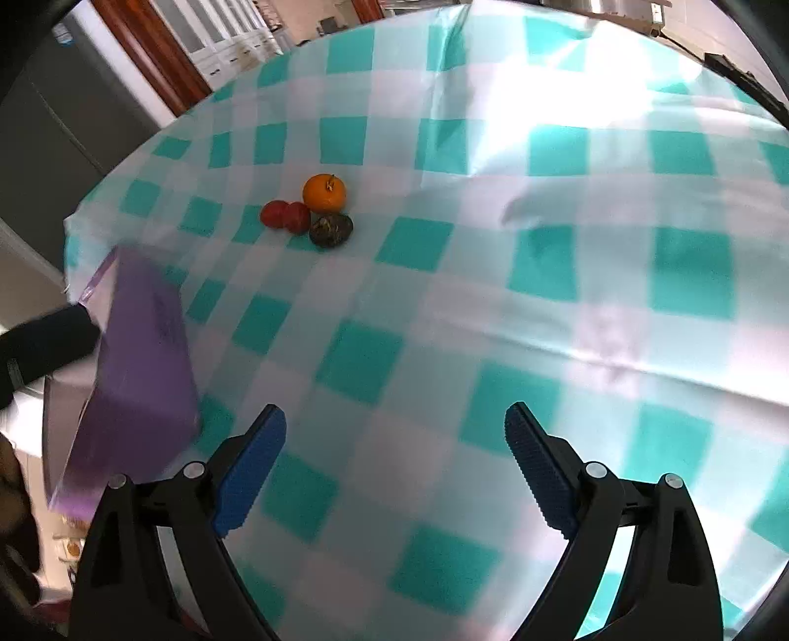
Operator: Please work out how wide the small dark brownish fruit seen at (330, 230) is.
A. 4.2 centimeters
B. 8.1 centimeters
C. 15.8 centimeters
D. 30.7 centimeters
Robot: A
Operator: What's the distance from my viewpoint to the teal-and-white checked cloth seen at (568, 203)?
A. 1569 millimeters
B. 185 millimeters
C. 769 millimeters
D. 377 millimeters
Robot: B
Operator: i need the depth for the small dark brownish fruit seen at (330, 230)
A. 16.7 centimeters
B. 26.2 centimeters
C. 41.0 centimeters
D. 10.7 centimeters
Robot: B
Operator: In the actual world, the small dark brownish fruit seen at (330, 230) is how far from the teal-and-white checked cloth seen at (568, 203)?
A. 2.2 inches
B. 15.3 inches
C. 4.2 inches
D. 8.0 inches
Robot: D
